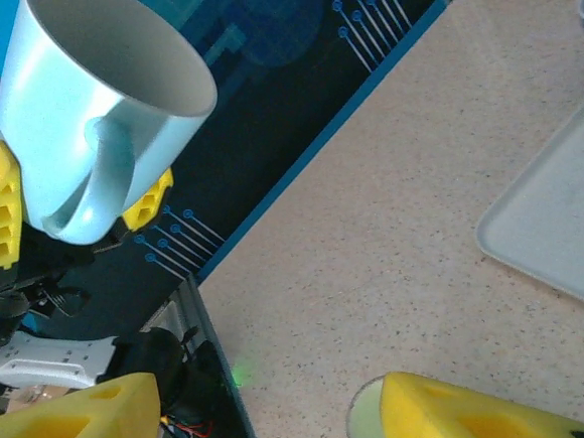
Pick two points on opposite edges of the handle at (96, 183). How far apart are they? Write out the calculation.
Actual size ≈ 4.8 cm
Edge pixels: (70, 242), (123, 126)
Apparent size = √((123 - 70)² + (242 - 126)²) = 128 px
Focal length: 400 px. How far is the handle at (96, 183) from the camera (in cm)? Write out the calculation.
Distance = focal length × actual size / apparent size = 400 × 4.8 / 128 = 15.0 cm
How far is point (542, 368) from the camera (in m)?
0.29
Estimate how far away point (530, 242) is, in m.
0.34
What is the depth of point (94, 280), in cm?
72.1
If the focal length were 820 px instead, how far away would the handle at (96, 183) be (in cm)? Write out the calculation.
Distance = focal length × actual size / apparent size = 820 × 4.8 / 128 = 30.8 cm
